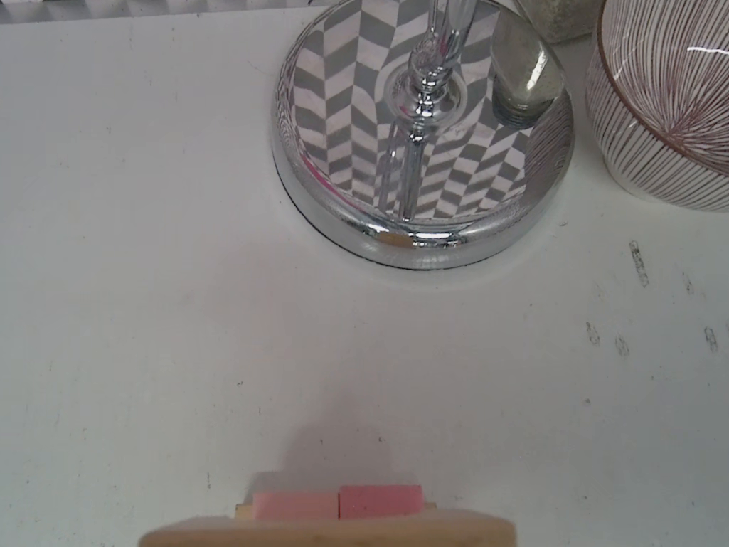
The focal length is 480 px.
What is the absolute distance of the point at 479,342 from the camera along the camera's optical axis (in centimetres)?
21.4

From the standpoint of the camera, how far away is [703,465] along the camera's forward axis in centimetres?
19.7

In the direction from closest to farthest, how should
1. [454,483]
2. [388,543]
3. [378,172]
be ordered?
[388,543] → [454,483] → [378,172]

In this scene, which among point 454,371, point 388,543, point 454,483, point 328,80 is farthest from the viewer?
point 328,80

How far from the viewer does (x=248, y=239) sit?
0.756 feet

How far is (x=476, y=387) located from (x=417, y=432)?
0.104 ft

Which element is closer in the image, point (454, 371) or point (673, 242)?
point (454, 371)

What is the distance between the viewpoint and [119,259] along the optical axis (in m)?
0.222

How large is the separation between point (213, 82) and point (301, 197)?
98 millimetres

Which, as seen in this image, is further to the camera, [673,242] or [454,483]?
[673,242]

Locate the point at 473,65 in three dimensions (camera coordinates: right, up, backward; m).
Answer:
(0.051, 0.091, -0.246)

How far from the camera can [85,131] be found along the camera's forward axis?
0.836 feet

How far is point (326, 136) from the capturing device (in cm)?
23.6

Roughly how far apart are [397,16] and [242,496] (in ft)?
0.782

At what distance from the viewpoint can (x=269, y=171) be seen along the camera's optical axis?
0.248m

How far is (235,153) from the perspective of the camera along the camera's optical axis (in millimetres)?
252

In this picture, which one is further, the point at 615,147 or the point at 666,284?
the point at 666,284

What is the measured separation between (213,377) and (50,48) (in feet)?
0.718

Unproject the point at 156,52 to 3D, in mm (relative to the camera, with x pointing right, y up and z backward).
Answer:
(-120, 117, -281)

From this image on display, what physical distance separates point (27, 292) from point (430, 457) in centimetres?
19.8

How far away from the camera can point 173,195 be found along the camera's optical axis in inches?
9.43

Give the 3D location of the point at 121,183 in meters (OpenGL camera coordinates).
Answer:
(-0.124, 0.042, -0.241)

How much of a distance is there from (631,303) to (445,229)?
0.294ft
